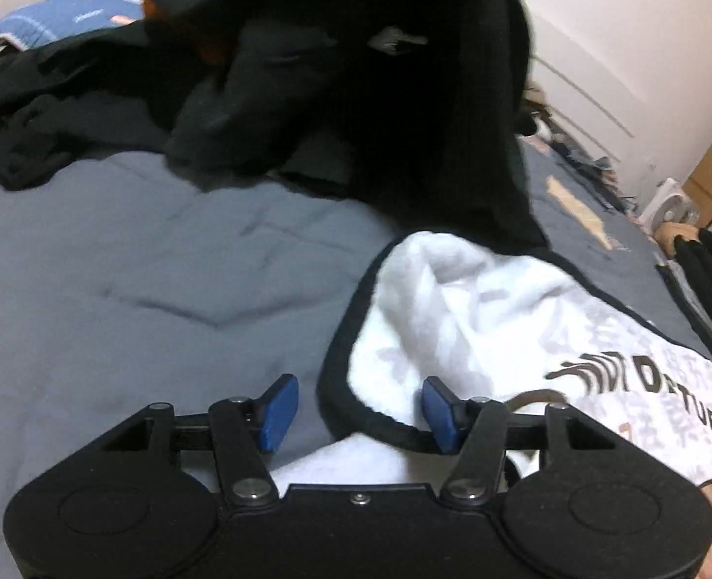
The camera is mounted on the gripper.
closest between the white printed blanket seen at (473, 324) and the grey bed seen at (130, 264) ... The grey bed.
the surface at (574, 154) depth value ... 1.353 m.
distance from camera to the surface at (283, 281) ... 0.207 m.
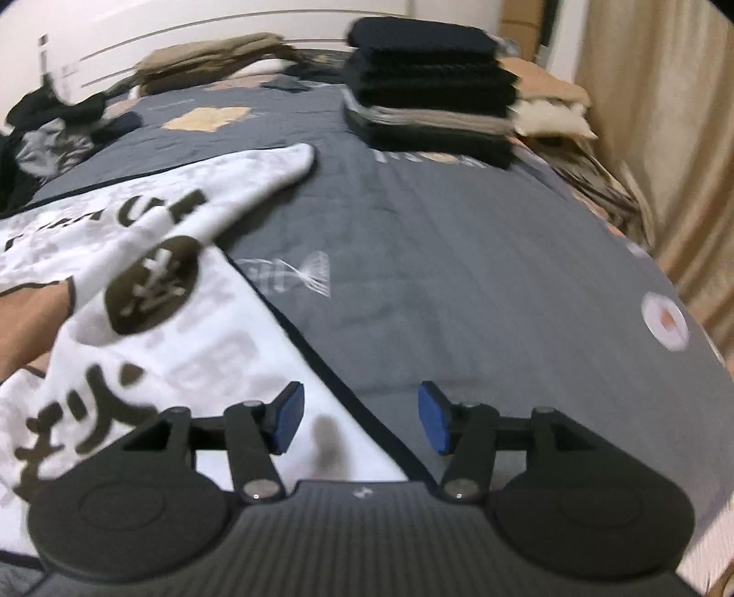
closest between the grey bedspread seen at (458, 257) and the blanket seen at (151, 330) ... The blanket.
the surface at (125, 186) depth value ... 0.406 m.
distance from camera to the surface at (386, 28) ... 0.420 m.
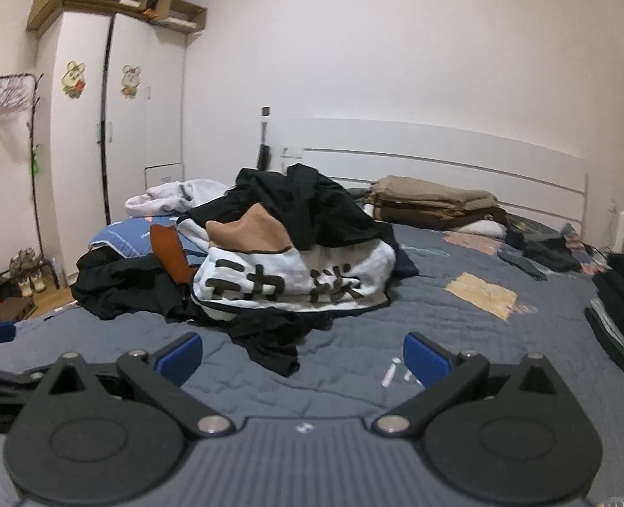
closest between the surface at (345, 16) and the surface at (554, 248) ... The surface at (554, 248).
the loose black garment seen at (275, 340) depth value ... 0.482 m.
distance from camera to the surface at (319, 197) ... 0.629 m.
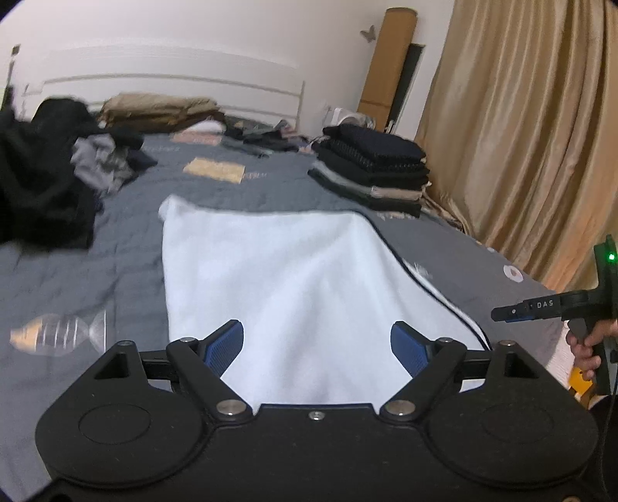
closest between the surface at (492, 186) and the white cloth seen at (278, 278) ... The white cloth seen at (278, 278).
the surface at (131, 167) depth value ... 0.664 m.
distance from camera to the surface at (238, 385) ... 0.232 m.
